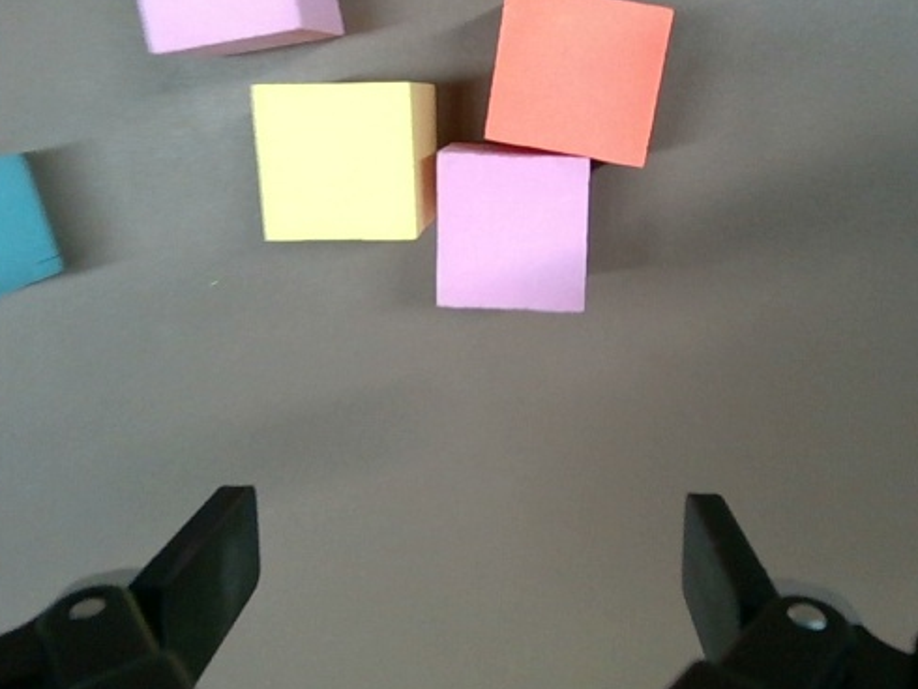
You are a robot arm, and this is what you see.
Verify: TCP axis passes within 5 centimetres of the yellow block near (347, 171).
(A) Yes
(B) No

(B)

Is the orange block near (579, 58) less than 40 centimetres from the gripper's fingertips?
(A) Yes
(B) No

(A)

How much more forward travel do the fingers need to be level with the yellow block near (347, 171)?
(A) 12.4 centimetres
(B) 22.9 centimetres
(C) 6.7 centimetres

(A)

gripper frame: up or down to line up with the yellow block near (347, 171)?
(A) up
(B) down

(A)

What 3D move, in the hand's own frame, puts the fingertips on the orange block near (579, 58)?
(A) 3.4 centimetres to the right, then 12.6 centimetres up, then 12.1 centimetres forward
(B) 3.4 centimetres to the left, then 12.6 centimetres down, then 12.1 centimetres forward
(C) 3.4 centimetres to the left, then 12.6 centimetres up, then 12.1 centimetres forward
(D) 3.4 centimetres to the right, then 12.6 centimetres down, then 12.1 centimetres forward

(A)

